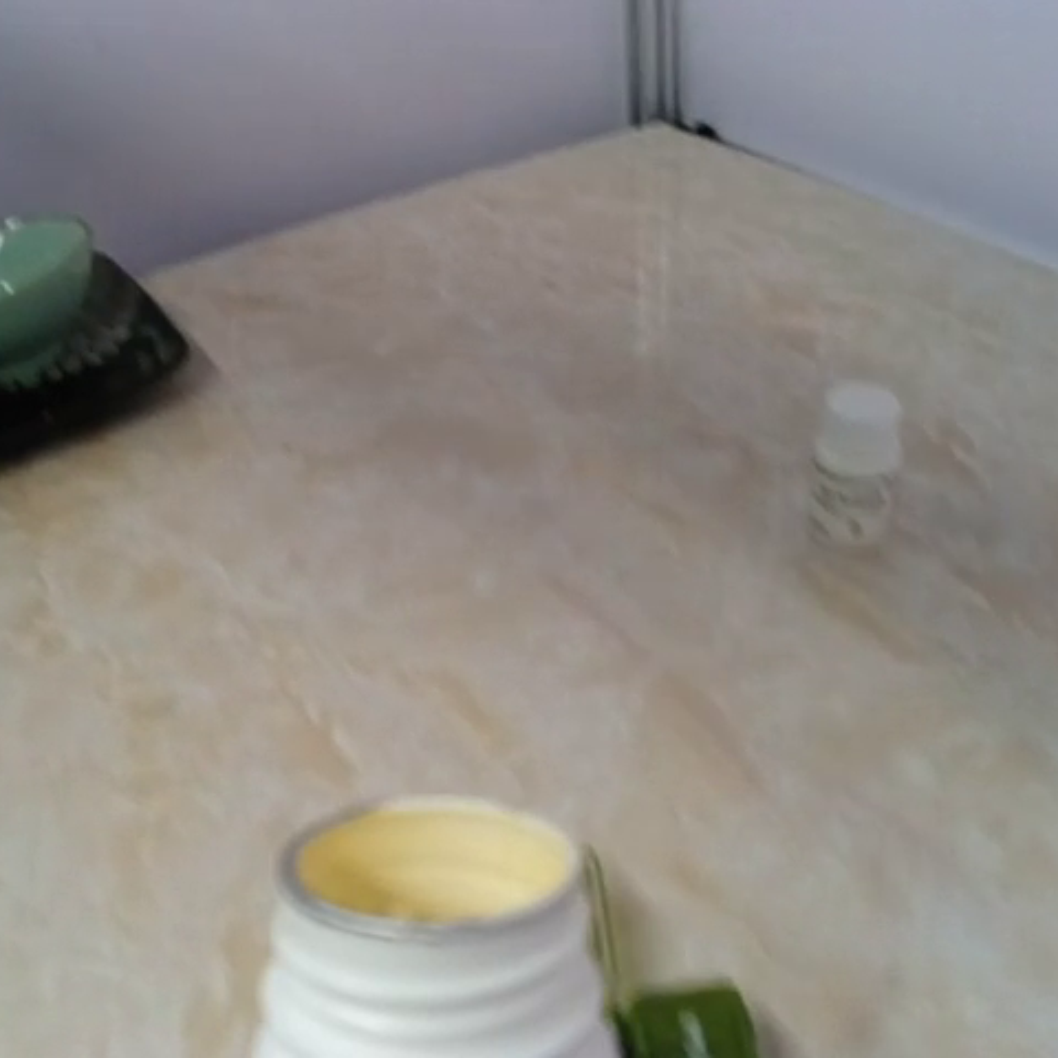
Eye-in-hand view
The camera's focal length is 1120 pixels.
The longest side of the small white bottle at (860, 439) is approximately 64 millimetres.
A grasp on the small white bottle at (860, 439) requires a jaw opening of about 31 millimetres.
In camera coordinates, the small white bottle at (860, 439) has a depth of 396 millimetres.
